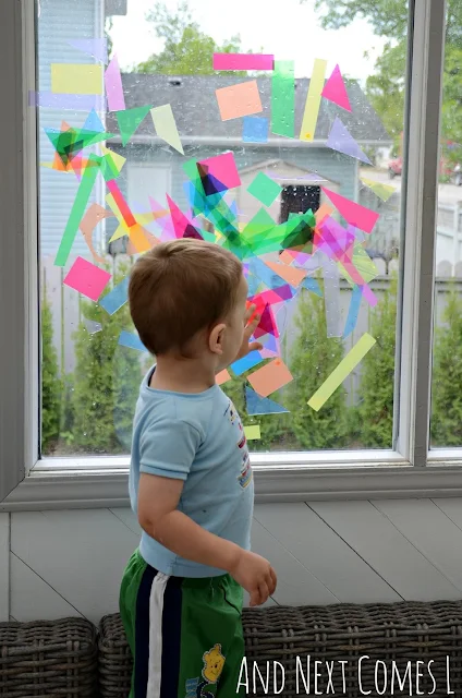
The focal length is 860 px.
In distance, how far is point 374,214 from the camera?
2021 millimetres

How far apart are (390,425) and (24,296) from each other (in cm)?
92

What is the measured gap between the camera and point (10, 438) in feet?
6.17

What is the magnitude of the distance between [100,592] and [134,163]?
3.20 ft

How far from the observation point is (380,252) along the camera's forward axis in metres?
2.03

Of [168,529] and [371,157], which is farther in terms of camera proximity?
[371,157]

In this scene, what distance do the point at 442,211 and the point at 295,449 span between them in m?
0.67

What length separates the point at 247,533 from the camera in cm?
159

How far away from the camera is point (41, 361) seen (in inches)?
77.2

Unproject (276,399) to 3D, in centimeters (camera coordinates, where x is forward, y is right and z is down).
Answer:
(204, 11, 12)

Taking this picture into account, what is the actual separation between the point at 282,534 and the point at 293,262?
0.63 m

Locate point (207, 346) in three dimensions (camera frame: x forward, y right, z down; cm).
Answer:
(149, -4, 0)

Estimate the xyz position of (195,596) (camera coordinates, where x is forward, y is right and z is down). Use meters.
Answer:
(1.54, -0.06, 0.44)

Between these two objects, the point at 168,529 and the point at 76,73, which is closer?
the point at 168,529

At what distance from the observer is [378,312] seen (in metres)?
2.05

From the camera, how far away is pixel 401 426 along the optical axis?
2.07m

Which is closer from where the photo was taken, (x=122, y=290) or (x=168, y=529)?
(x=168, y=529)

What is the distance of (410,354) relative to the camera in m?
2.02

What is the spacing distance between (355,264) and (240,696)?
3.24 feet

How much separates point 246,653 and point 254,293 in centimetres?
80

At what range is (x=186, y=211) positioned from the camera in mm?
1959
